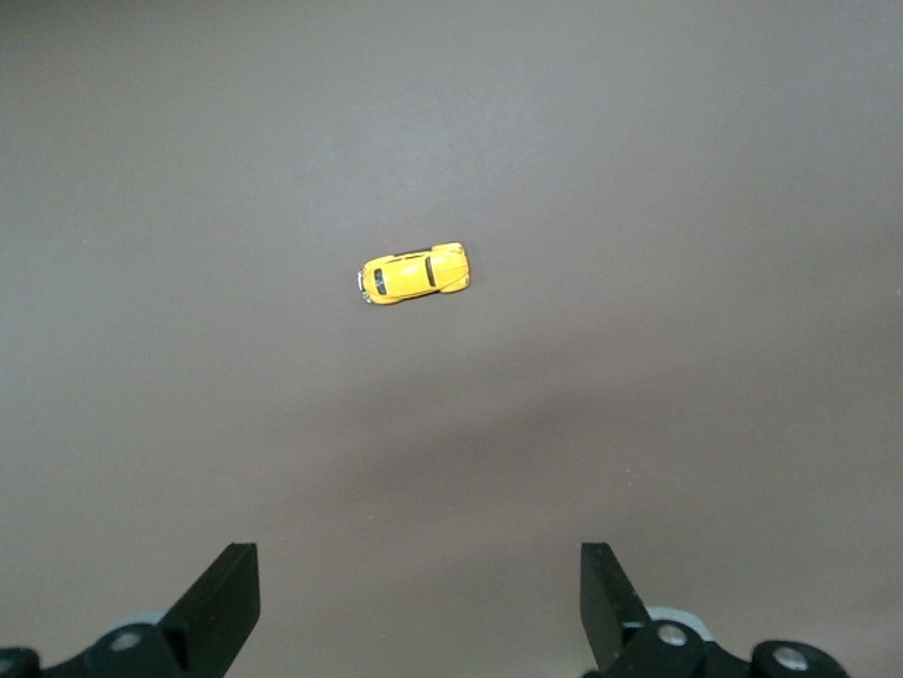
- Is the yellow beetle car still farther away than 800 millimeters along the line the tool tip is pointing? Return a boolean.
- False
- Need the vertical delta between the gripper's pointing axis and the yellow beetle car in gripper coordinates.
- Up 94 millimeters.
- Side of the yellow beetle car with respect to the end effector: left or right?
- Left.
